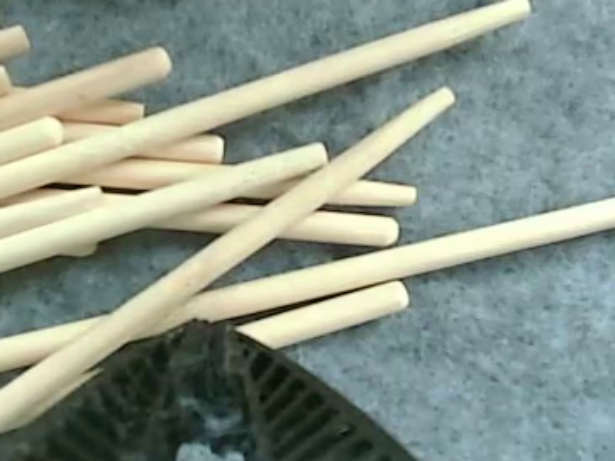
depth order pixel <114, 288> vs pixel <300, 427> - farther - Pixel <114, 288>
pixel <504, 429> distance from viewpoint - 14.7 centimetres
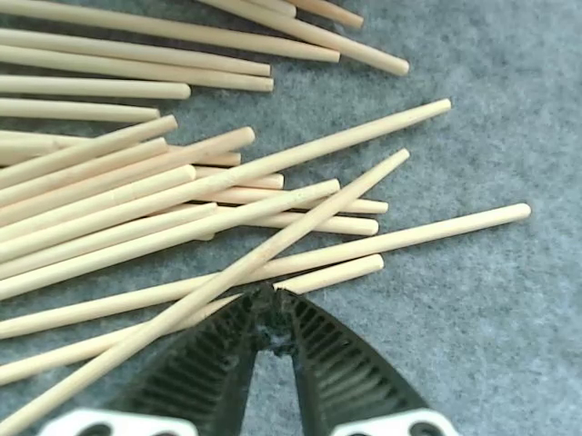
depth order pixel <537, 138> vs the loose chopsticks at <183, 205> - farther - Pixel <537, 138>
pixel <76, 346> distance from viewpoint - 12.6 centimetres
